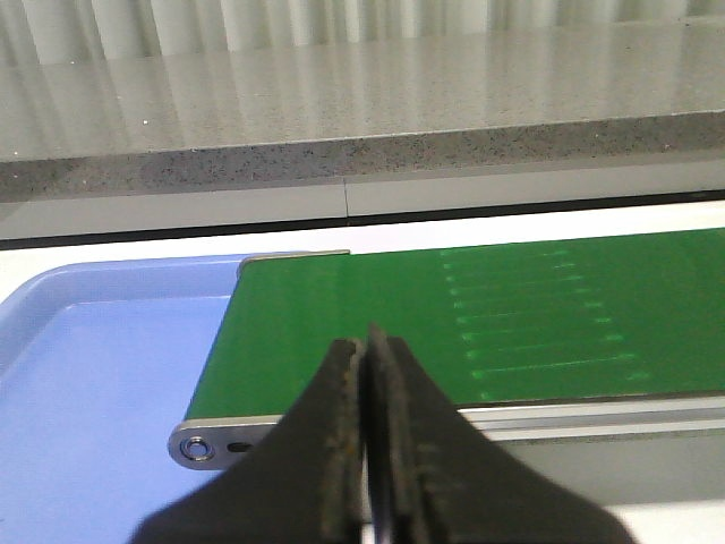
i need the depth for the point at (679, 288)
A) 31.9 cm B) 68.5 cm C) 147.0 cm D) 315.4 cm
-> A
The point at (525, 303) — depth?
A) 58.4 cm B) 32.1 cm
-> B
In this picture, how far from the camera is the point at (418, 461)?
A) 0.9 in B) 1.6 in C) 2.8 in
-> C
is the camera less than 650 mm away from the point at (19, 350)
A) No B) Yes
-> B
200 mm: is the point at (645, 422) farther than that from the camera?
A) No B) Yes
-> B
